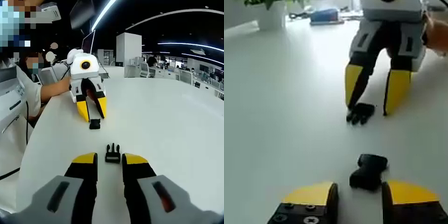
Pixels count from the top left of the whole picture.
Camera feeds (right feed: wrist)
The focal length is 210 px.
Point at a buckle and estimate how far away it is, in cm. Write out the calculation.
Pixel: (360, 114)
Edge pixels: (347, 113), (373, 113)
Apparent size = 373 - 347 = 26 px
True size ~ 2.7 cm
Distance from the camera = focal length * true size / apparent size = 210 * 2.7 / 26 = 21.8 cm
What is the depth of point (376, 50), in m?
0.26
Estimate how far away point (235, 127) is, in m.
0.20
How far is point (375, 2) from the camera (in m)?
0.24
